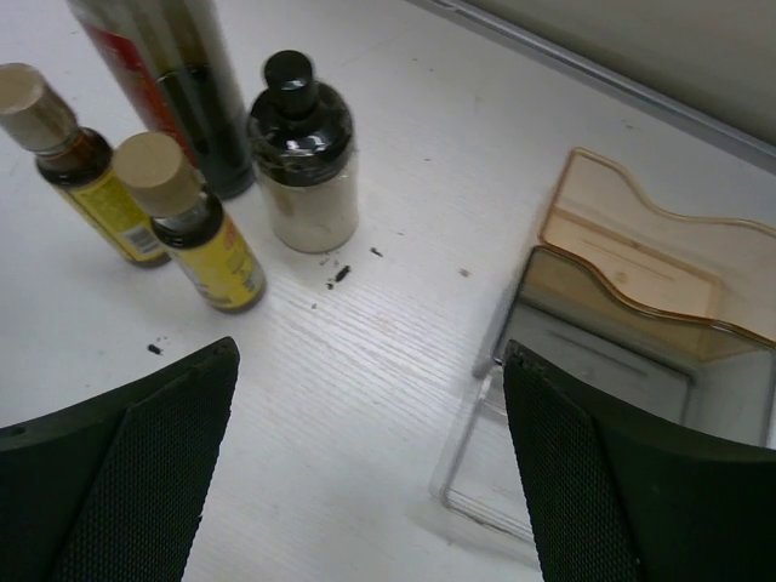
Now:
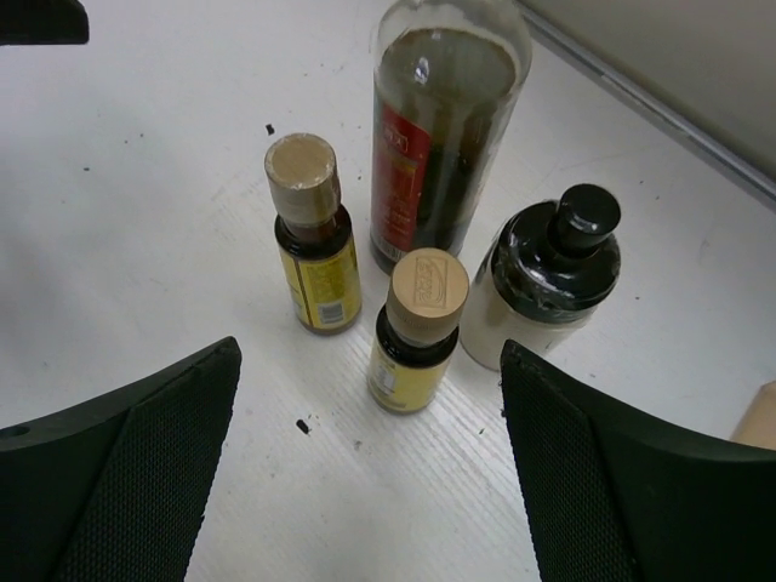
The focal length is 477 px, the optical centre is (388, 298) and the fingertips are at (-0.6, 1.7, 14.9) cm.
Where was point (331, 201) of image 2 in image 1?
[62, 122]
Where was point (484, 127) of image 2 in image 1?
[190, 26]
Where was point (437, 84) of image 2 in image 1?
out of view
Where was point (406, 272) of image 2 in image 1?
[127, 156]
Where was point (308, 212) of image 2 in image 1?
[42, 136]
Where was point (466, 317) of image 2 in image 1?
[270, 214]
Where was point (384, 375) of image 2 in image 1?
[189, 272]
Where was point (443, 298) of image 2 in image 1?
[161, 167]
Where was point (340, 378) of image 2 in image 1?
[179, 300]
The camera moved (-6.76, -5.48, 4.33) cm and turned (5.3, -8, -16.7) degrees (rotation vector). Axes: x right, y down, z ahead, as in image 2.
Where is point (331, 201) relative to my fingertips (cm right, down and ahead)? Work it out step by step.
Match in image 1: (62, 122)
Lens distortion: small
With the camera's turn undone = (62, 122) rotated by (-5.3, 8, 16.7) degrees = (210, 113)
Shift in x = 210 - 331 = -121 px
Pixels from centre = 210 - 388 = -178 px
Depth = (focal length * move right - pixels from centre * move ahead) / shift = (477 * (-6.76) - (-178) * 4.33) / (-121) = (-3224.52 - (-770.74)) / (-121) = -2453.78 / (-121) = 20.3 cm
Right of the camera = (x - centre x) * depth / focal length = (331 - 388) * 20.3 / 477 = -2.4 cm
Down from the camera = (y - centre y) * depth / focal length = (201 - 298) * 20.3 / 477 = -4.1 cm
From the fingertips = (right, down, depth) - fingertips = (-2.4, -4.1, 20.3) - (-0.6, 1.7, 14.9) = (-1.8, -5.8, 5.4) cm
Would the fingertips close on that exact spot? no
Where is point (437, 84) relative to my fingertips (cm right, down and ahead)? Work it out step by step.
Match in image 1: out of view, so can't triangulate
Depth: about 18.1 cm
Right of the camera = (x - centre x) * depth / focal length = (437 - 388) * 18.1 / 477 = 1.9 cm
Down from the camera = (y - centre y) * depth / focal length = (84 - 298) * 18.1 / 477 = -8.1 cm
From the fingertips = (right, down, depth) - fingertips = (1.9, -8.1, 18.1) - (-0.6, 1.7, 14.9) = (2.5, -9.8, 3.2) cm
Would the fingertips close on that exact spot? no
